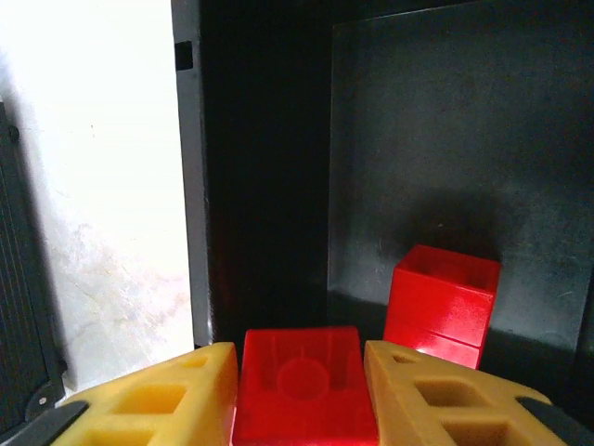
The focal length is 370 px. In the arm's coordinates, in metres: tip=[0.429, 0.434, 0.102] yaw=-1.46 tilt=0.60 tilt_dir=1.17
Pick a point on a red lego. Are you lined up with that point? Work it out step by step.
Red lego: at (303, 405)
Where the gripper would land if it went straight down: (298, 361)
Gap right in the image ≈ 0.008 m
Gap up in the image ≈ -0.001 m
Image right, in the arm's axes = (cos(yaw), sin(yaw)) = (cos(-1.46), sin(-1.46)) = (0.111, -0.994)
Image up, in the arm's axes = (-sin(yaw), cos(yaw)) = (0.994, 0.111)
Move = gap right × image right + gap up × image up = 0.008 × (0.111, -0.994) + (-0.001) × (0.994, 0.111) = (0.000, -0.008) m
Target = tip + move = (0.429, 0.434) + (0.000, -0.008) = (0.429, 0.426) m
Distance to move = √(0.000² + (-0.008)²) = 0.008 m
Lined up (within 0.02 m)? 0.008 < 0.02, so yes
